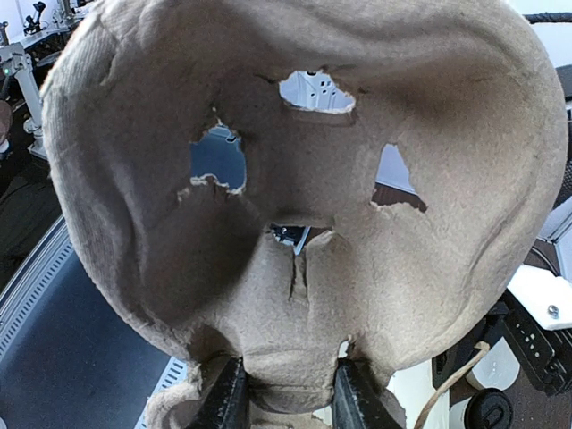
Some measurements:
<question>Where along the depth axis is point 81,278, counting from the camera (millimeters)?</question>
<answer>513 mm</answer>
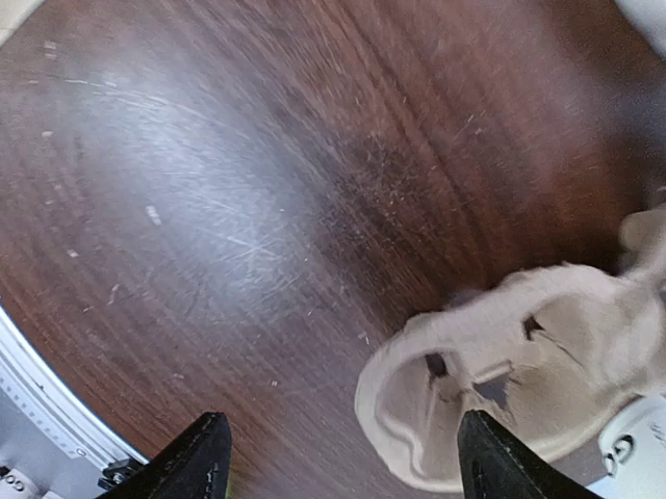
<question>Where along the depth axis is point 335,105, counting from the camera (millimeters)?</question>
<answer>118 mm</answer>
